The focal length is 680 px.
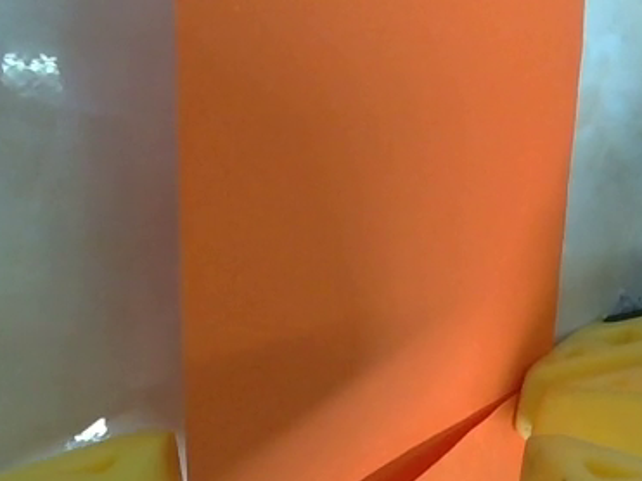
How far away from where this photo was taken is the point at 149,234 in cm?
10.2

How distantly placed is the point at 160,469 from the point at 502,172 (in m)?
0.083

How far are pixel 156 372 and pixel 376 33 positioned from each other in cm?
6.5

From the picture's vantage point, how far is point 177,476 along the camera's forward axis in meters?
0.094

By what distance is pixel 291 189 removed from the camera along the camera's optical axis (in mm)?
108

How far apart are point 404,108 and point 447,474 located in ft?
0.248

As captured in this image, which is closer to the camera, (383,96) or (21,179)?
(21,179)

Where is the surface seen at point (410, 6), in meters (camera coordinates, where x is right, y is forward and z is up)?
(0.015, 0.112, 0.039)

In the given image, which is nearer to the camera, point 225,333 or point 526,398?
point 225,333

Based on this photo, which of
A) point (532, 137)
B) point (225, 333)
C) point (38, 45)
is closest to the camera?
point (38, 45)

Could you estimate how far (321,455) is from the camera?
0.400 ft

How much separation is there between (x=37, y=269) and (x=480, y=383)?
87 mm

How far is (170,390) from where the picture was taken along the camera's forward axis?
4.34 inches

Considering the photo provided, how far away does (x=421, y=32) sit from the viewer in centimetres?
11.4

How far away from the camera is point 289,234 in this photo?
109 mm

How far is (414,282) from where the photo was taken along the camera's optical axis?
0.404 ft

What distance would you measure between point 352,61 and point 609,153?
0.078 meters

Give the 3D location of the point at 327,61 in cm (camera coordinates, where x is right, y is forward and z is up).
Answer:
(0.1, 10.6, 2.8)

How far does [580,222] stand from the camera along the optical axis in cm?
15.5

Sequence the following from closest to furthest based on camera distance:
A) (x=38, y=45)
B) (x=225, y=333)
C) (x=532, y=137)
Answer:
1. (x=38, y=45)
2. (x=225, y=333)
3. (x=532, y=137)

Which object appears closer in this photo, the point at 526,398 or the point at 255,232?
the point at 255,232

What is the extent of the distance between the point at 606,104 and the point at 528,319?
52 millimetres

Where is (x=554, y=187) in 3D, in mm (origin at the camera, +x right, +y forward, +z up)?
(50, 144, 11)
